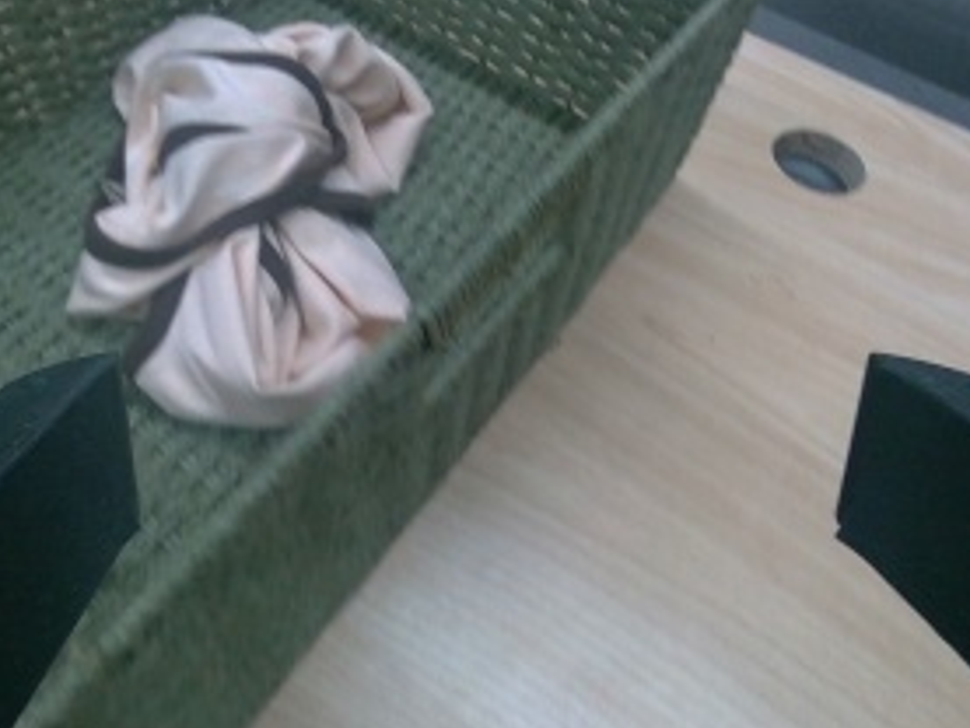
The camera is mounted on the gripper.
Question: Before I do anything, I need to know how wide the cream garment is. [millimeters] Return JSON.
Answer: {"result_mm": 116}

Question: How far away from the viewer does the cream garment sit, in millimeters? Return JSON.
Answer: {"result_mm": 292}

